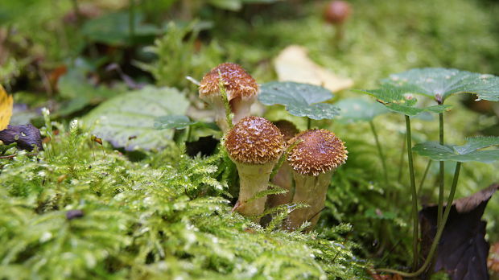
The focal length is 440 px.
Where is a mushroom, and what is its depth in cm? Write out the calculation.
Position in the image: (253, 159)
Edge pixels: (250, 216), (256, 117)
Apparent size = √((256 − 250)² + (216 − 117)²) = 99 px
Real size ≈ 4.5 cm
Distance from the camera = focal length × real size ÷ apparent size = 440 × 4.5 ÷ 99 = 20.0 cm
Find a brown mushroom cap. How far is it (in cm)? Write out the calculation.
Position in the image: (254, 141)
Edge pixels: (225, 141), (284, 142)
Apparent size = √((284 − 225)² + (142 − 141)²) = 59 px
Real size ≈ 2.6 cm
Distance from the camera = focal length × real size ÷ apparent size = 440 × 2.6 ÷ 59 = 19.4 cm
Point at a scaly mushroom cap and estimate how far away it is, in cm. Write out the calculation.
Position in the image: (316, 152)
Edge pixels: (287, 158), (344, 147)
Apparent size = √((344 − 287)² + (158 − 147)²) = 58 px
Real size ≈ 2.7 cm
Distance from the camera = focal length × real size ÷ apparent size = 440 × 2.7 ÷ 58 = 20.5 cm
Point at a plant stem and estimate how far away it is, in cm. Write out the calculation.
Position in the image: (414, 195)
Edge pixels: (406, 115), (417, 266)
Apparent size = √((417 − 406)² + (266 − 115)²) = 151 px
Real size ≈ 7.7 cm
Distance from the camera = focal length × real size ÷ apparent size = 440 × 7.7 ÷ 151 = 22.4 cm
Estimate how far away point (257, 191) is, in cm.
21.7
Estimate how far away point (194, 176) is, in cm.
22.6
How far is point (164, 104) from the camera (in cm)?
30.9
